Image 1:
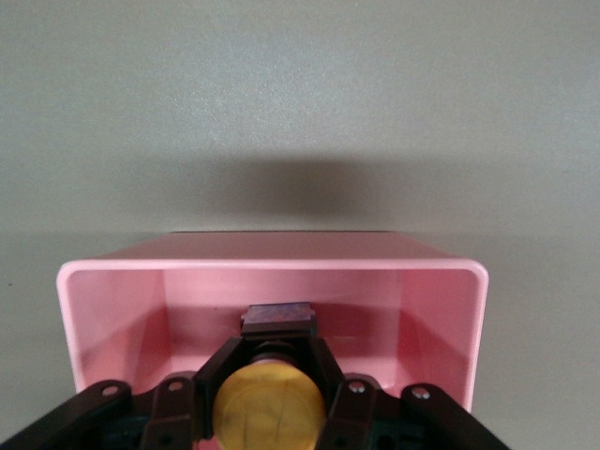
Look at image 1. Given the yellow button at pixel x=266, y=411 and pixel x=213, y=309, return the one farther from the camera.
Pixel x=213, y=309, it's more distant.
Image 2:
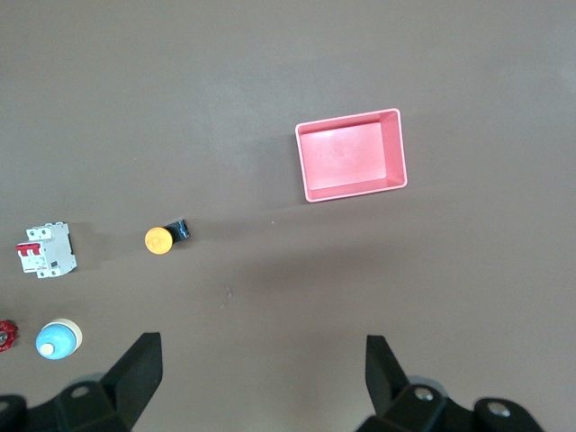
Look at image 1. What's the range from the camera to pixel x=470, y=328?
Somewhere near 13.0 centimetres.
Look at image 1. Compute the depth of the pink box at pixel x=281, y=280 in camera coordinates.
Estimated at 19.4 centimetres.
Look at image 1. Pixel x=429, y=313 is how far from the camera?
Close to 16.4 centimetres.
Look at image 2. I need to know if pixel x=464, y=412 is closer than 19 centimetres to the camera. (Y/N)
Y
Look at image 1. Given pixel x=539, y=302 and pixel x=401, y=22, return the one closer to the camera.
Closer: pixel x=401, y=22
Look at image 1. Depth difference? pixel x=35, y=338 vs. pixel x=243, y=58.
By about 2.9 centimetres.
